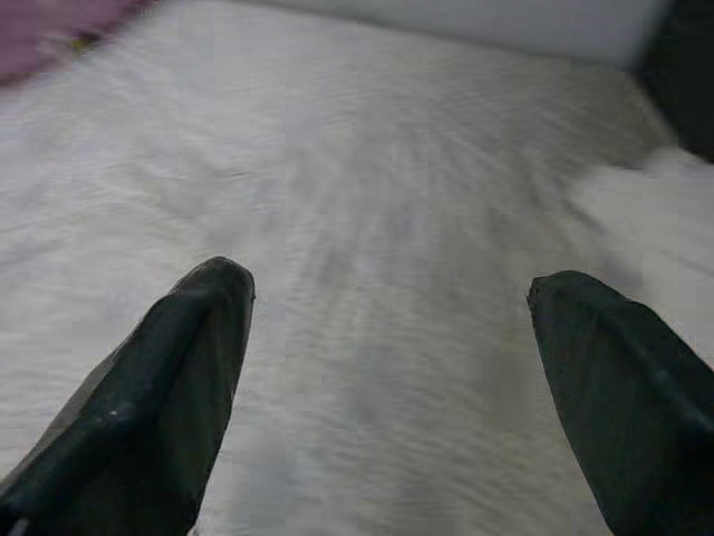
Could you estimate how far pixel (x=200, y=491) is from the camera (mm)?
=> approximately 75 mm
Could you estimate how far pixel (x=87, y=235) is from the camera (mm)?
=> approximately 587 mm
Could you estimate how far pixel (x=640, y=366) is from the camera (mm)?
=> approximately 66 mm
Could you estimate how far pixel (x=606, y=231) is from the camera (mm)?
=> approximately 567 mm
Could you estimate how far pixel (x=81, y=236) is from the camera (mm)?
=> approximately 586 mm
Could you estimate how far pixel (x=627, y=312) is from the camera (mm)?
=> approximately 76 mm
